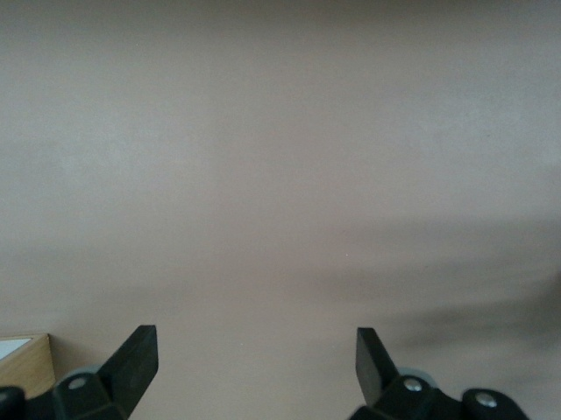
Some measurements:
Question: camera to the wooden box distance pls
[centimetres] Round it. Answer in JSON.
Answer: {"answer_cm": 44}

